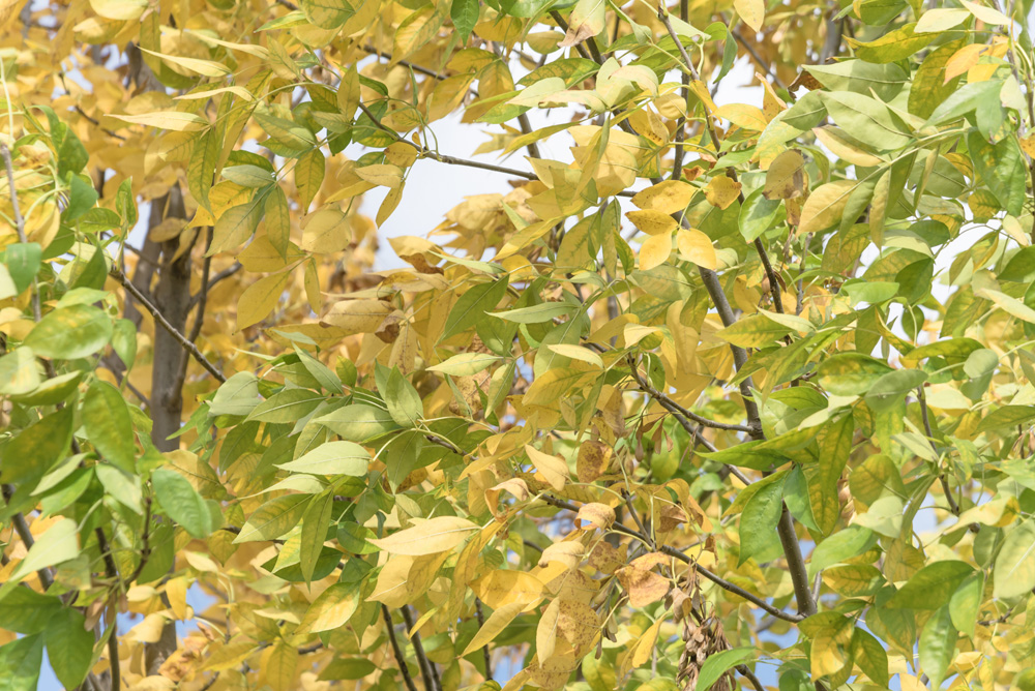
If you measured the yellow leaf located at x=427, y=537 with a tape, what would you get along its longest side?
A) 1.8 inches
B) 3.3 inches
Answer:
B
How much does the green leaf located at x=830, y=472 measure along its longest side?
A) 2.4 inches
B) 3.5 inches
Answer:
B
